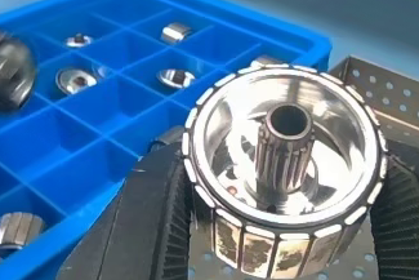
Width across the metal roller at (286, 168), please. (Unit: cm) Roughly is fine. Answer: ~3 centimeters
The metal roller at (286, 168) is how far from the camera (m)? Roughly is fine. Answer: ~0.08 meters
